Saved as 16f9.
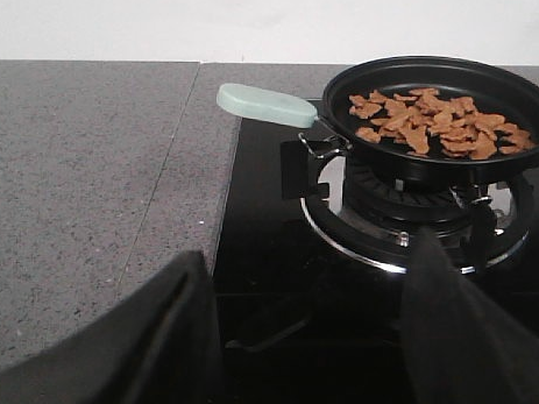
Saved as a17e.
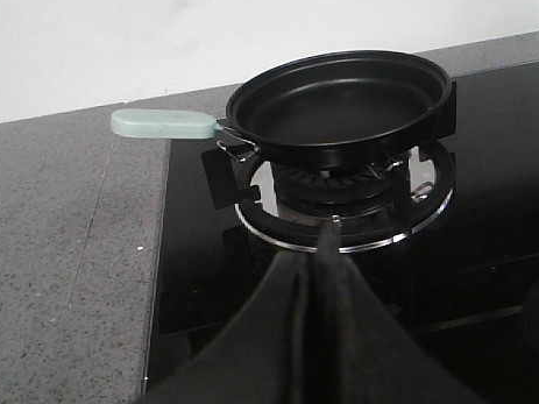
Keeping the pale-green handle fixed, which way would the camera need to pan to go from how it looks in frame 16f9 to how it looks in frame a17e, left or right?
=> Right
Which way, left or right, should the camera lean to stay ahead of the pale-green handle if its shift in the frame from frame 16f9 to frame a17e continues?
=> Left
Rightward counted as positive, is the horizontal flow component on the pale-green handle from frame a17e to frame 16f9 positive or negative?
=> Positive
